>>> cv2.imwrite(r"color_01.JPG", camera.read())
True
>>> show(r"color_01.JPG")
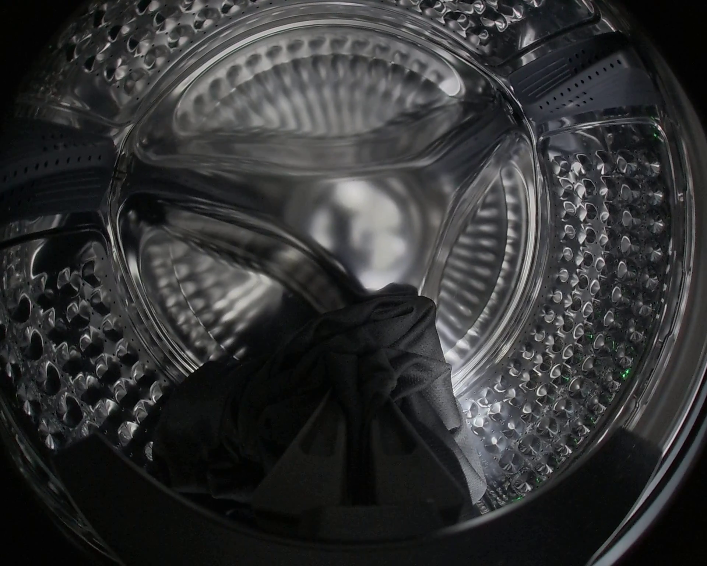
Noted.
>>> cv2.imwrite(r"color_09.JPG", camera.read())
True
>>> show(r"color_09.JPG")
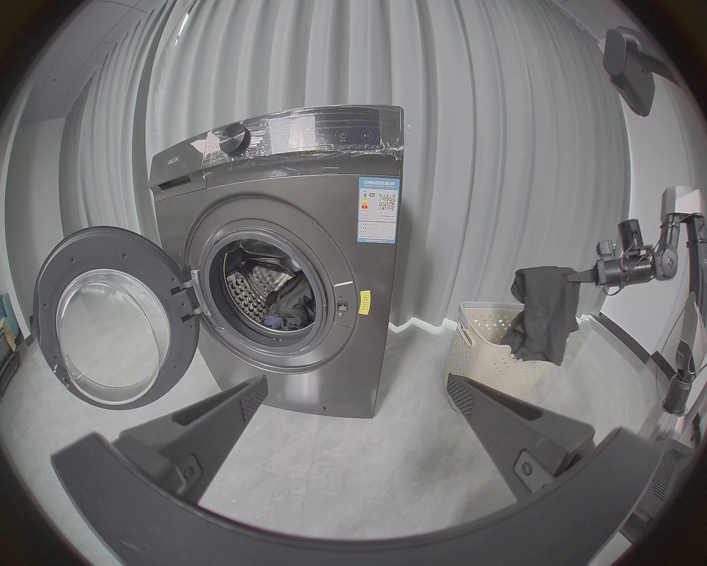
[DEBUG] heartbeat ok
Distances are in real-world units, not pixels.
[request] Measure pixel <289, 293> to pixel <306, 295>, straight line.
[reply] 57 mm
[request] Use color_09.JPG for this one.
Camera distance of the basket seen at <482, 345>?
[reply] 457 mm
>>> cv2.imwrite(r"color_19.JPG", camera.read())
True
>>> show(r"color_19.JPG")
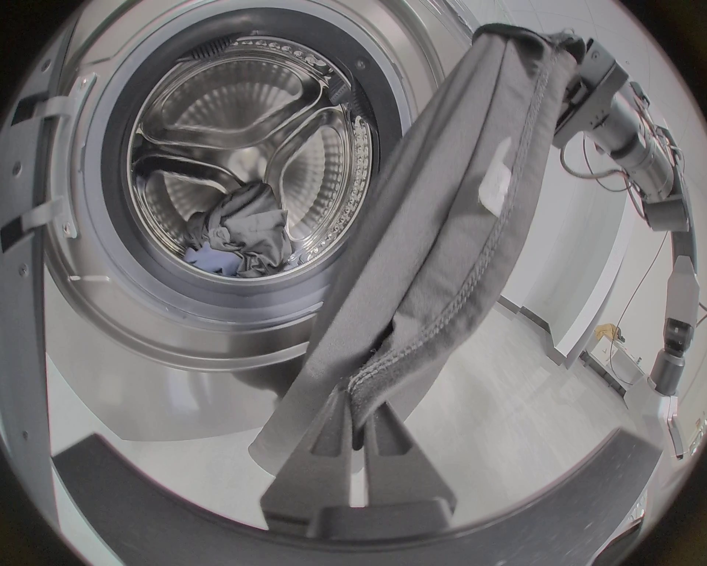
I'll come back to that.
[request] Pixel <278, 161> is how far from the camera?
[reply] 348 mm
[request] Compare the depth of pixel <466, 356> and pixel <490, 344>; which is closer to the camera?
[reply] pixel <466, 356>
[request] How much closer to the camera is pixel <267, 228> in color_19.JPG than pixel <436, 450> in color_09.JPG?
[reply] 200 mm
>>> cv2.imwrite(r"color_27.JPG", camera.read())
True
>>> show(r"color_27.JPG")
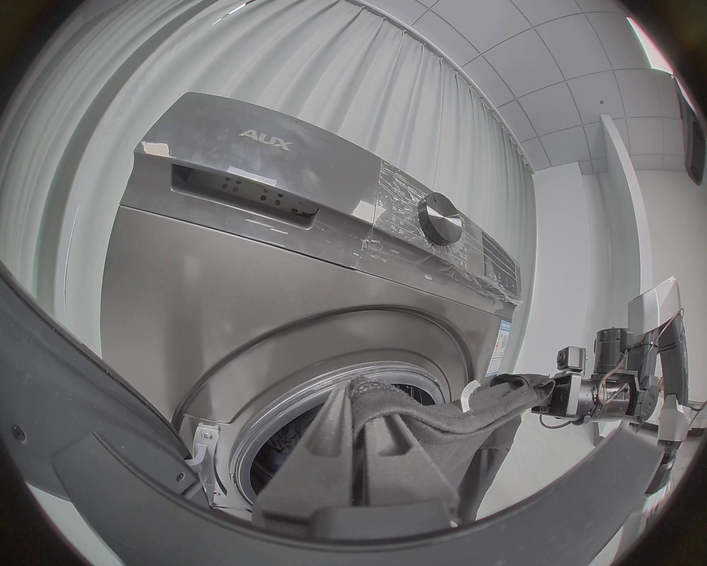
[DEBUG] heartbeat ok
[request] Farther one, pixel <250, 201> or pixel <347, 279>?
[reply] pixel <347, 279>
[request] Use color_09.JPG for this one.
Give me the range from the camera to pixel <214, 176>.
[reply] 296 mm
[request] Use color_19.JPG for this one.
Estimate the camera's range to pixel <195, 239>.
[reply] 244 mm
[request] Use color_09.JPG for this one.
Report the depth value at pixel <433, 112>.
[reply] 656 mm
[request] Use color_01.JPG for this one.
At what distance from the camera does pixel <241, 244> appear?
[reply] 126 mm
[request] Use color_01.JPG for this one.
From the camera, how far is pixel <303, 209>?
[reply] 127 mm
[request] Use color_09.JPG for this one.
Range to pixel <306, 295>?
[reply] 602 mm
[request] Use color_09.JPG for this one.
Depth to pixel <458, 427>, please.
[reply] 519 mm
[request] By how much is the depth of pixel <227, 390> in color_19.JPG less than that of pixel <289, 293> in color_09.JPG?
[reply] 395 mm
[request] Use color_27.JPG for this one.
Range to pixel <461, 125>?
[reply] 1057 mm
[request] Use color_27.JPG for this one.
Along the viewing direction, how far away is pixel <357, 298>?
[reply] 170 mm
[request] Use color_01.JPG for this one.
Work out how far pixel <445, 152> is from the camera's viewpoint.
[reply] 128 mm
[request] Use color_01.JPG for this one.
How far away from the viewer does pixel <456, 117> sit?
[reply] 127 mm
